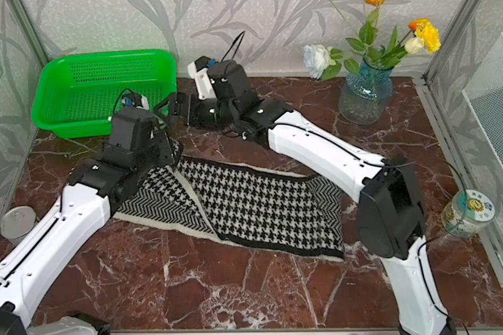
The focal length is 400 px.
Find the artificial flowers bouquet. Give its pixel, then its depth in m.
(371, 43), 0.941 m
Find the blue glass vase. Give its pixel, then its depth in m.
(365, 95), 1.035 m
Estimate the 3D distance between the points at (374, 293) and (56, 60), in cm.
102.3
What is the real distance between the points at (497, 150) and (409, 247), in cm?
38.4
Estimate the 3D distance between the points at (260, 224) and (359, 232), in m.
0.362
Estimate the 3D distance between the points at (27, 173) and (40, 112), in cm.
16.2
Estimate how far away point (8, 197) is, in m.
1.028
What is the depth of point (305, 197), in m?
0.947
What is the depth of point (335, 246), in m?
0.856
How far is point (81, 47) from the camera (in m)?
1.195
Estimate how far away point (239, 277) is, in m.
0.855
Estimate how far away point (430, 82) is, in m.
1.267
